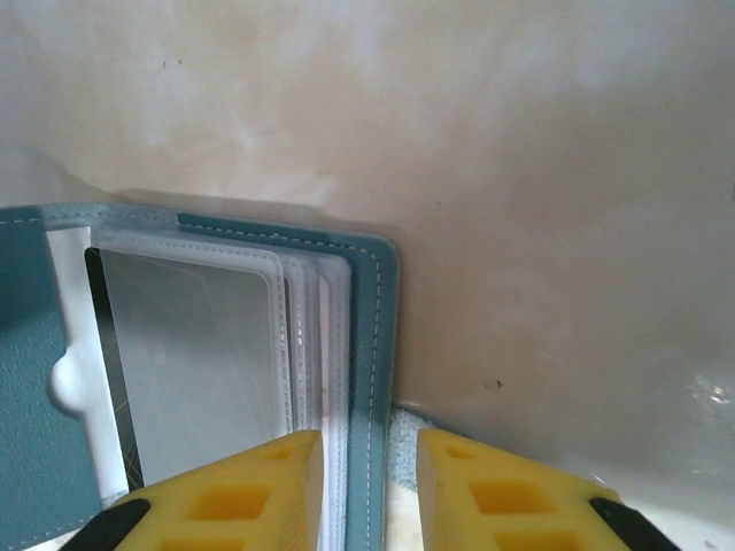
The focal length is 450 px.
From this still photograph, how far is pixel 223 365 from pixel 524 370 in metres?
0.073

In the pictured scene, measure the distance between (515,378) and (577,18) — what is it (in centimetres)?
6.6

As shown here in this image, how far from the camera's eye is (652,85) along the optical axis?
7.0 cm

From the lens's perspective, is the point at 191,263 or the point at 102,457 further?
the point at 102,457

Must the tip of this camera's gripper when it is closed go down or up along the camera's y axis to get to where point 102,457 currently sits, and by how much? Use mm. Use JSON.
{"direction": "down", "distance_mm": 21}

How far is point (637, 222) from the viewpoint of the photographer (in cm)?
7.7

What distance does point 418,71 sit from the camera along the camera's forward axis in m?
0.083

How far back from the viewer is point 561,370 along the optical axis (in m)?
0.090

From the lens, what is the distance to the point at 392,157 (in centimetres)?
9.0

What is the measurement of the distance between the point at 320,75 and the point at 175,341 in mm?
78

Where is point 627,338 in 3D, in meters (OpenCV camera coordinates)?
(0.048, 0.011, 0.083)

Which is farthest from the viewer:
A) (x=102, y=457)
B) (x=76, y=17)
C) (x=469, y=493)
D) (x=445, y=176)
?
(x=102, y=457)

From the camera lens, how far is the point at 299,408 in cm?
10.9

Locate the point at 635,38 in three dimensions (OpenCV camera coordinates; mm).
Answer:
(42, -38, 69)

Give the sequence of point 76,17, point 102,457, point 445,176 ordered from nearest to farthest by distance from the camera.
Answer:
point 445,176 < point 76,17 < point 102,457

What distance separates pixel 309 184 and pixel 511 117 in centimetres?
4.3

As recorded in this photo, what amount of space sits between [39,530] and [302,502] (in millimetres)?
124

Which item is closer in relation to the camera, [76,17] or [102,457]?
[76,17]

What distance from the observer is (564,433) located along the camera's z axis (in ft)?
0.307

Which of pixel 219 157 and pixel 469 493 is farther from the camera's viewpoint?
pixel 219 157

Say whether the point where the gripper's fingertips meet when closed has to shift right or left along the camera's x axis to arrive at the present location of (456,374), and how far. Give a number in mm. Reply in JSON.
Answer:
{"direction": "right", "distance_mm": 19}

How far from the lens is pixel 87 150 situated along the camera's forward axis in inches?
4.80

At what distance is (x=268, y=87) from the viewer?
96 mm

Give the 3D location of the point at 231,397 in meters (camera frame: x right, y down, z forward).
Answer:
(-0.036, 0.031, 0.118)

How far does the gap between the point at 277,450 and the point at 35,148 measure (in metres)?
0.117

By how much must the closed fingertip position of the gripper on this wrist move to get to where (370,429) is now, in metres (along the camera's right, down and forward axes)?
(0.000, 0.000, 0.013)

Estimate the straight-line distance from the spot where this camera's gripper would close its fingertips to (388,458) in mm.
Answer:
20
